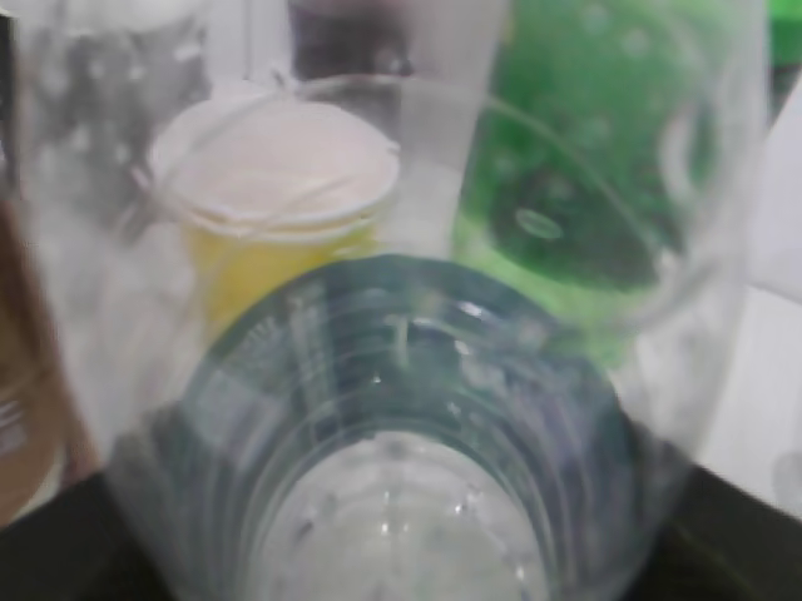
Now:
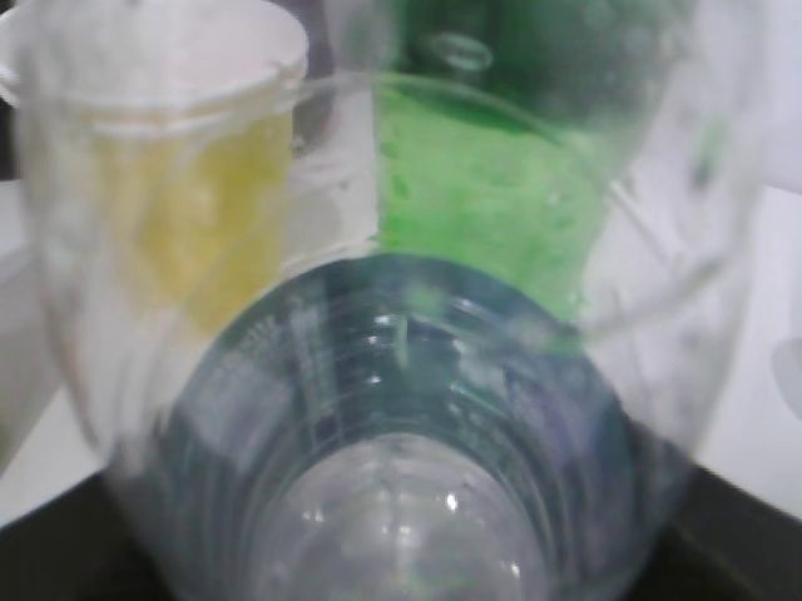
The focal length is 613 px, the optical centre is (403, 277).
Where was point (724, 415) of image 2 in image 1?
hidden
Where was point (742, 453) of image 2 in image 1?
hidden
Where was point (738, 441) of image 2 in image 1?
hidden
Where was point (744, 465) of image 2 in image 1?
hidden
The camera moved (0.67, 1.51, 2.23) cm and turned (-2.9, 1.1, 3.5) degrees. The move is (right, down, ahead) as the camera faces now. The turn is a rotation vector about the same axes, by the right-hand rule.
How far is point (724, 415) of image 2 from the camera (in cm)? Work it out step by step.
In image 1: hidden, so can't triangulate
Depth ≈ 16.8 cm
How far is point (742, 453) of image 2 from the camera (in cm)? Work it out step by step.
In image 1: hidden, so can't triangulate
Depth ≈ 15.9 cm
